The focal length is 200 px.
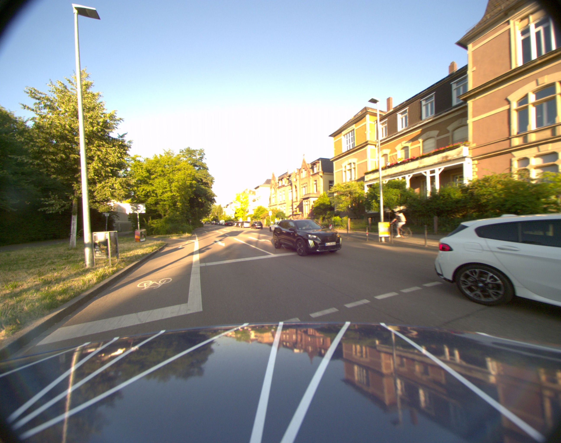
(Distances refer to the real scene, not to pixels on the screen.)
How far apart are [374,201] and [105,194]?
19.6m

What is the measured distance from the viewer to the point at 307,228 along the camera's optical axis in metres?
10.1

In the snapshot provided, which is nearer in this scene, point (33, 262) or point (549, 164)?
point (33, 262)

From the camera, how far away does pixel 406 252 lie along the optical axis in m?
9.02

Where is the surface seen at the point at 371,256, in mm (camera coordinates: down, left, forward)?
(1359, -3783, 8326)

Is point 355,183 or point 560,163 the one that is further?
point 355,183

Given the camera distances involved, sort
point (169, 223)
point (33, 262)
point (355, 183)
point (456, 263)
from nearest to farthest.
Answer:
point (456, 263)
point (33, 262)
point (355, 183)
point (169, 223)

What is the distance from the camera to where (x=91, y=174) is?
35.6 feet

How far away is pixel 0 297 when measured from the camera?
4.50m

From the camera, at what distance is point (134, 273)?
722 centimetres

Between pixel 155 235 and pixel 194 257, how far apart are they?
20.6 meters

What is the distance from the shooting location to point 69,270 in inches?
261

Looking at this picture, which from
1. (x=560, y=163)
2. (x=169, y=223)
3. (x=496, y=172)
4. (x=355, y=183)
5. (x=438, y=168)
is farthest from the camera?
(x=169, y=223)

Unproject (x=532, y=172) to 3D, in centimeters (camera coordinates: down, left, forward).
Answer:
(-330, -1621, 1272)

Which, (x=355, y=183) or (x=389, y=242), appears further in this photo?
(x=355, y=183)

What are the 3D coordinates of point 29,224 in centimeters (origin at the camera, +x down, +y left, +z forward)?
(12, 2400, 1873)

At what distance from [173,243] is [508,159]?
26.1 m

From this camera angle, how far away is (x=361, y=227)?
2100 centimetres

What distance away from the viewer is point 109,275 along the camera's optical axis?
20.4 feet

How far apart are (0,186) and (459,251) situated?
1090 inches

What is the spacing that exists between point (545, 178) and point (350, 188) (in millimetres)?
13577

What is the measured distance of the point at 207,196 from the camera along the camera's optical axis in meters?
41.5

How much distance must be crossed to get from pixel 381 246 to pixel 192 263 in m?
9.90
